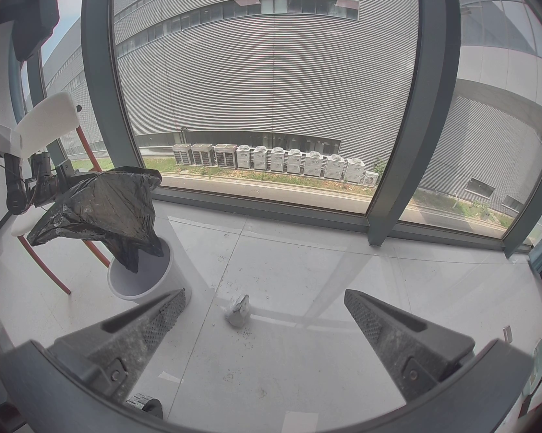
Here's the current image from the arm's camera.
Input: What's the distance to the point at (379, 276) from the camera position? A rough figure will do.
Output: ~26in
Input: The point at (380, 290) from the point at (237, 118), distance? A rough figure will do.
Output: ~38in
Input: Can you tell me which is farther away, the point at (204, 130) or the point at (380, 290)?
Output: the point at (204, 130)
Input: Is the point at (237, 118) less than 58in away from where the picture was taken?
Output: yes
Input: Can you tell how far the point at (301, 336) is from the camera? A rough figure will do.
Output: ~19in
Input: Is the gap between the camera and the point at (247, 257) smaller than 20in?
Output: no
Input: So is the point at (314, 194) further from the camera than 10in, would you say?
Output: yes
